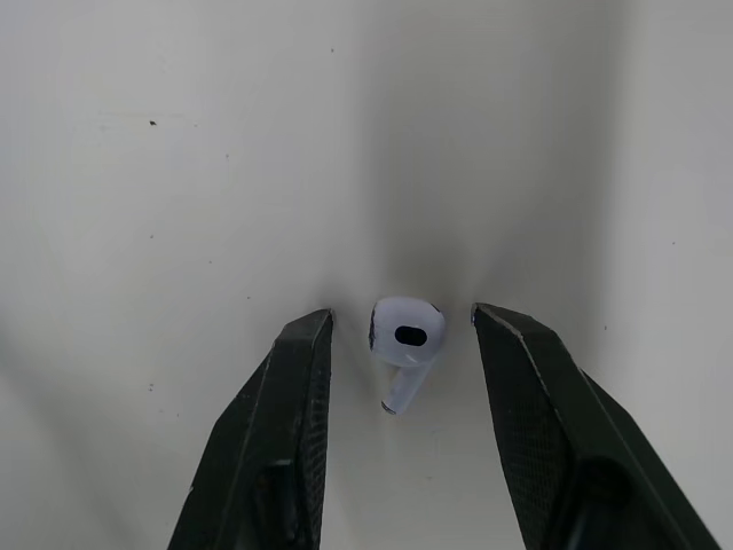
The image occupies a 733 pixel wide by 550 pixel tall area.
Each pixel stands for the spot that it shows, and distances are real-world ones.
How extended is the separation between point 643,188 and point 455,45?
0.05 m

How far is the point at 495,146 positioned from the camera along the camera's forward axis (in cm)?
8.7

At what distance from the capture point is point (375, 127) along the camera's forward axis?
8.6 centimetres

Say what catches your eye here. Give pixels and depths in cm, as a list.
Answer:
- white earbud [406, 339]: 10.0 cm

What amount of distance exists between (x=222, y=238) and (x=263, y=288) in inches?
0.54

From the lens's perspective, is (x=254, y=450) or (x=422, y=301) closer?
(x=254, y=450)

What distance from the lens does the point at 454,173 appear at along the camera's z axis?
0.292 feet

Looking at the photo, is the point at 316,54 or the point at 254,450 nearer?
the point at 254,450

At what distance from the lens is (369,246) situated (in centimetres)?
9.5

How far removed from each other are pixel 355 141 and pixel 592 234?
0.173 feet

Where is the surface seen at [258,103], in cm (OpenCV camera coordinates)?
(-2.1, -3.3, 8.5)

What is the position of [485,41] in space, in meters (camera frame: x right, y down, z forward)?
(0.021, -0.042, 0.081)

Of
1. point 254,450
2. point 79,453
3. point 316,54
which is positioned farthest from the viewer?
point 79,453

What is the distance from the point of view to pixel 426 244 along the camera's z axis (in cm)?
9.4

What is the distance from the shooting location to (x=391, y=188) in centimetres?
9.0

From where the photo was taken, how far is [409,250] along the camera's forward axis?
0.311ft

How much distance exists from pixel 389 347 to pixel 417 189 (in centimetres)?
3.5

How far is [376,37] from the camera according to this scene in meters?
0.08
